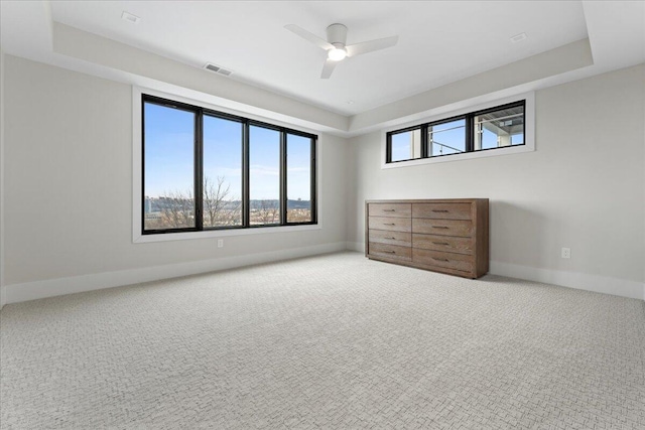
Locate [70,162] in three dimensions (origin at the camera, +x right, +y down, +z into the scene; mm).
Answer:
(-2676, -556, 3031)

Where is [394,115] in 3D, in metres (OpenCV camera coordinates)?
(1.18, -1.64, 4.70)

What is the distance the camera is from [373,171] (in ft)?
18.1

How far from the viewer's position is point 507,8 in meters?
2.50

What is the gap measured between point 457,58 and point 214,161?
3.46 m

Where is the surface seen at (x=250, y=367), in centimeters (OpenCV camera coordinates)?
(-42, 89, 167)

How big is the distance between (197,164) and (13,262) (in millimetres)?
2107

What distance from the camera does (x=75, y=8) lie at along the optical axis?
2.50 meters

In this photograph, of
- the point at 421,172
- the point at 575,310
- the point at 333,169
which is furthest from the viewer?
the point at 333,169

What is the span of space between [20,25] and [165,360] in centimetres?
291

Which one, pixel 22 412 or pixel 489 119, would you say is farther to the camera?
pixel 489 119

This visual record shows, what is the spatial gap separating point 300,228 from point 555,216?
3.66 meters

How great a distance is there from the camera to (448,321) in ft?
7.52

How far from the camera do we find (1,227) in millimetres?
2664

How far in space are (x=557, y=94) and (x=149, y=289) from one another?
5202 mm

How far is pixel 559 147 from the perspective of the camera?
3.35m

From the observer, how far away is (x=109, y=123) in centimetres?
327

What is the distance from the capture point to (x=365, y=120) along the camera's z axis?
523 centimetres

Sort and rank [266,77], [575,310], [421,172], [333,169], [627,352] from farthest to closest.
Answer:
[333,169] → [421,172] → [266,77] → [575,310] → [627,352]

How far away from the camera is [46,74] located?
2893 millimetres

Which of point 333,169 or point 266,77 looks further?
point 333,169

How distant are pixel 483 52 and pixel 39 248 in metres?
5.15

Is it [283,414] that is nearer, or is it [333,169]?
[283,414]
